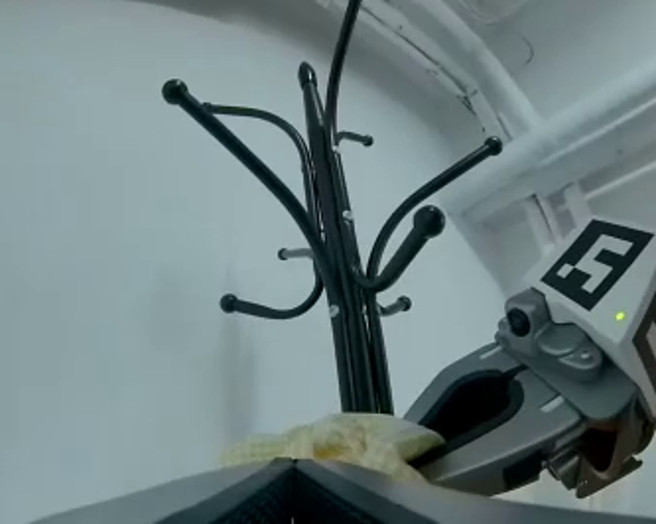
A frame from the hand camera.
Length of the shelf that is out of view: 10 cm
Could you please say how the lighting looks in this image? Rather dim and cool-toned.
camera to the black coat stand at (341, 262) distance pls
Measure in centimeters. 30.7 cm.
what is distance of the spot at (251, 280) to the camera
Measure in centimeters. 67.5 cm.
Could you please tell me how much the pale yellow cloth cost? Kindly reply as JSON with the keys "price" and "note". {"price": null, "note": "The price can't be told from the photo."}
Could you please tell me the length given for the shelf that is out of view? The shelf's given length is 10 cm.
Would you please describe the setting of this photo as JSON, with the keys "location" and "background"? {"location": "indoors", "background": "a plain pale wall, with white pipes or beams at the upper right"}
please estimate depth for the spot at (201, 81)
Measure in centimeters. 84.2 cm.
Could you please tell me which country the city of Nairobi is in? Kenya.
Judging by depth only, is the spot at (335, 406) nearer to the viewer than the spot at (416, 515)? No.
